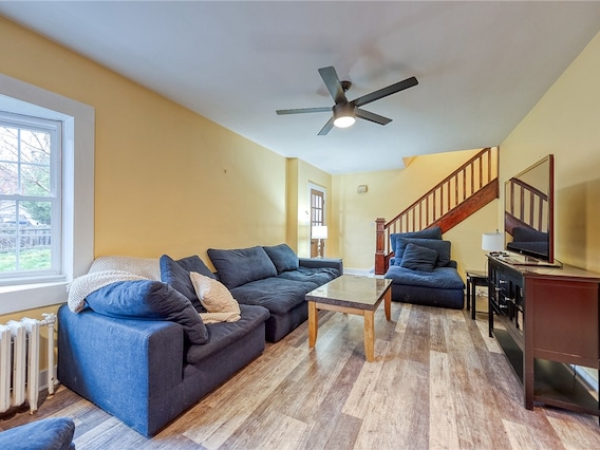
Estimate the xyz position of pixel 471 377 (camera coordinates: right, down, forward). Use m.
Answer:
(1.32, 1.18, 2.07)

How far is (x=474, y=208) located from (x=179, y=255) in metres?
4.91

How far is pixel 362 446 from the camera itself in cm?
143

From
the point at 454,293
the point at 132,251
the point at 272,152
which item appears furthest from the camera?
the point at 272,152

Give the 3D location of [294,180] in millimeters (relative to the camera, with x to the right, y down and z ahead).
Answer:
(-124, -872, 5123)

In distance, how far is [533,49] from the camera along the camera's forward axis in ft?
6.63

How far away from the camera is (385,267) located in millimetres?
5462

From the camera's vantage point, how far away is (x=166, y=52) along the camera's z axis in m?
2.00

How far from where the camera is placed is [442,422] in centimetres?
161

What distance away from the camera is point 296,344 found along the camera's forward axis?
2617 mm

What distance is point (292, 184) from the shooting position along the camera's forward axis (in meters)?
5.14

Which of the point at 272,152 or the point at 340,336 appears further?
the point at 272,152

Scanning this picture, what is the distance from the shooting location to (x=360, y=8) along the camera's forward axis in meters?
1.62

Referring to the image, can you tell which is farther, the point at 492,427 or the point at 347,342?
the point at 347,342

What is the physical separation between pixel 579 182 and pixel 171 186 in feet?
12.0

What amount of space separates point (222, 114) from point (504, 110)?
10.7 feet

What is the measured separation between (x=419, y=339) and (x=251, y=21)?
10.2 feet

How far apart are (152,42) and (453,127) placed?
3511 millimetres

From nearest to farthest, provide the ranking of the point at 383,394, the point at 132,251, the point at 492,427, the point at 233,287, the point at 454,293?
the point at 492,427, the point at 383,394, the point at 132,251, the point at 233,287, the point at 454,293

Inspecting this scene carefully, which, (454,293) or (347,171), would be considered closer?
(454,293)

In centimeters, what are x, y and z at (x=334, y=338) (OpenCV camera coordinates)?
(35, 119, 278)

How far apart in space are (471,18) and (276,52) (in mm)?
1310

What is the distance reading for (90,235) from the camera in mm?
2099
